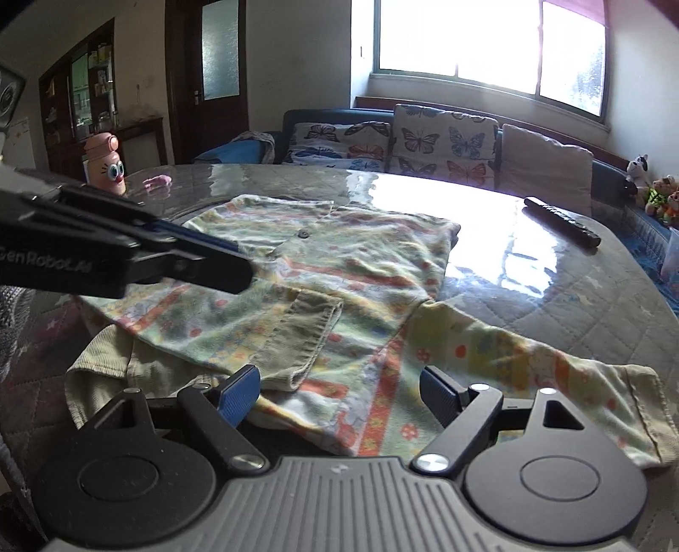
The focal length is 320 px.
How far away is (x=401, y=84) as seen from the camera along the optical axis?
6.843 ft

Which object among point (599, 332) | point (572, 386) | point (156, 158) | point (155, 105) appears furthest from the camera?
point (156, 158)

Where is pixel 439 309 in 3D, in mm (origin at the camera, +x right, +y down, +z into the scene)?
(74, 11, 224)

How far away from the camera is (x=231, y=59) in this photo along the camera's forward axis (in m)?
2.074

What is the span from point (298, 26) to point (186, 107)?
133.8 centimetres

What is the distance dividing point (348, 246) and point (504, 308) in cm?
17.5

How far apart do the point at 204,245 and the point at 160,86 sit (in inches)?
118.51

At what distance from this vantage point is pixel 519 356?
7.71 inches

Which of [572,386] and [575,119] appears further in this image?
[575,119]

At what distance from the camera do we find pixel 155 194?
1.735 feet

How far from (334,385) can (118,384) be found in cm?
15.2

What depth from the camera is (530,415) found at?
2.81 inches

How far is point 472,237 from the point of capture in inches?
14.71

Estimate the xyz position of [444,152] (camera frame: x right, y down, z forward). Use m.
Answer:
(0.577, -0.776, 1.541)

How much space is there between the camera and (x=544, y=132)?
172.3cm

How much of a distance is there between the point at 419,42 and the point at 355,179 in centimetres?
240.2

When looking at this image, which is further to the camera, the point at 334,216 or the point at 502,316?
the point at 334,216

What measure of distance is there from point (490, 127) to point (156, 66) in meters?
2.716

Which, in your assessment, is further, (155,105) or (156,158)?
(156,158)

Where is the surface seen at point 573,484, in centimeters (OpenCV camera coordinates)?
(4.2, 3.4, 3.7)

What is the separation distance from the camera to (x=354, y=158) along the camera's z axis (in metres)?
1.679

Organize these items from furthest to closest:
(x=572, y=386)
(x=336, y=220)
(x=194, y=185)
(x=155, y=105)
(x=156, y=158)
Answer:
(x=156, y=158), (x=155, y=105), (x=194, y=185), (x=336, y=220), (x=572, y=386)

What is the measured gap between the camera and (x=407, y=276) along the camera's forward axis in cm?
27.9
